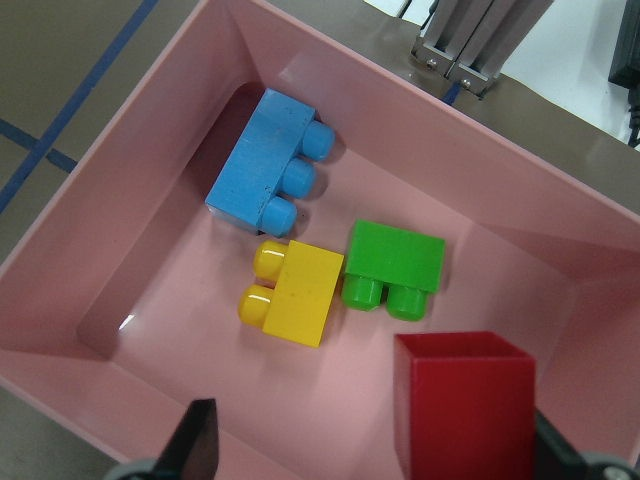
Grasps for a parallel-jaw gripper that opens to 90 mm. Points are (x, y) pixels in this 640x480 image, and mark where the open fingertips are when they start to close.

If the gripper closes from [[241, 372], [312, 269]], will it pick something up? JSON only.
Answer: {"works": false, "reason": "finger_hits_object"}

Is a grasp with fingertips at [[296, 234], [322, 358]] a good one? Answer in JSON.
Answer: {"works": true}

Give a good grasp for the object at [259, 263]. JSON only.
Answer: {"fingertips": [[346, 329], [367, 210]]}

